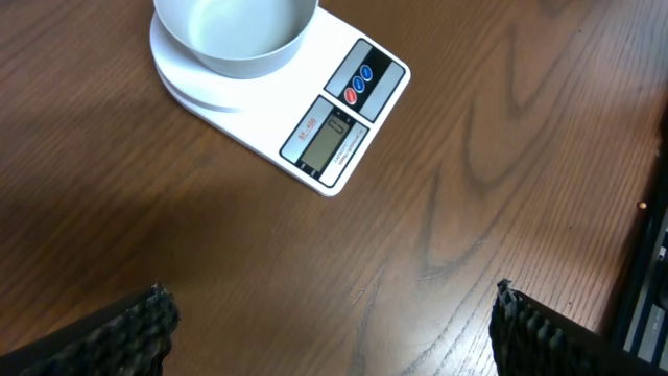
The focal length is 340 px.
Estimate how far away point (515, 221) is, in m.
0.32
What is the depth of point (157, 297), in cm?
9.1
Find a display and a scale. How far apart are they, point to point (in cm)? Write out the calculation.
Display: pixel (326, 142), depth ~ 29.9 cm
Scale: pixel (305, 114), depth ~ 30.0 cm
Gap across the image ~ 3.1 cm
Depth gap = 30.0 - 29.9 = 0.1 cm
Total distance = sqrt(gap across the image**2 + depth gap**2) = sqrt(3.1**2 + 0.1**2) = 3.1 cm
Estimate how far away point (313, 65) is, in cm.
31.0
